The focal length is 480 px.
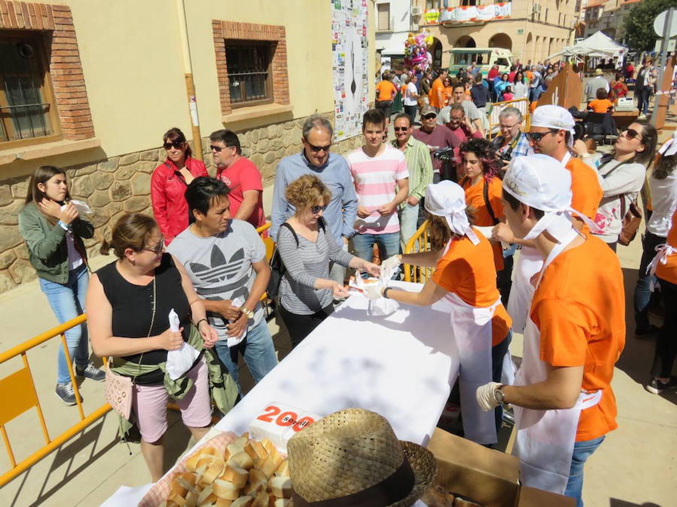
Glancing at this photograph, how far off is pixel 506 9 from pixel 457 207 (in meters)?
47.9

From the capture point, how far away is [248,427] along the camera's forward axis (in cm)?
212

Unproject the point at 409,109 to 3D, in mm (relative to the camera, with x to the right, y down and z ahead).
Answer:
(2485, -5059, 16891)

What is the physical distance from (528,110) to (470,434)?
1471 cm

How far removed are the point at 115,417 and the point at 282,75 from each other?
7989 mm

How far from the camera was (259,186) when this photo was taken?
4562 millimetres

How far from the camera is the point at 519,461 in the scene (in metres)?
2.16

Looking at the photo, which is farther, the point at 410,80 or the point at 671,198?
the point at 410,80

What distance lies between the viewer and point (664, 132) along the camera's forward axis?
43.6ft

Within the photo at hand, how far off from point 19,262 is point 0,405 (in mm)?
3859

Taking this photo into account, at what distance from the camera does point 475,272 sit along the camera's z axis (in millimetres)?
2773

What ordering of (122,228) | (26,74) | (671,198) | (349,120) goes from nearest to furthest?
(122,228) → (671,198) → (26,74) → (349,120)

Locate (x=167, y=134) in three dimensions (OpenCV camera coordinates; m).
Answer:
(-1.62, -1.12, 4.56)

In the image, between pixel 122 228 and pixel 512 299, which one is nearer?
pixel 122 228

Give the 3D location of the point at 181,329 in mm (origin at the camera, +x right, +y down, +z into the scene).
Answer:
(-867, 422, 2656)

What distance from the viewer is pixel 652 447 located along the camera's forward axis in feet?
11.0

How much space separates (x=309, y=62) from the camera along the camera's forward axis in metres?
10.7

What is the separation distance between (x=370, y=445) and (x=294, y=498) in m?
0.24

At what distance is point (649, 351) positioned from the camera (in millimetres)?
4473

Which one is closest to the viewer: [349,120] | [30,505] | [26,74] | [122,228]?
[122,228]

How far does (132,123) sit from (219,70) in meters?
2.08

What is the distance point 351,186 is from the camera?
14.4ft
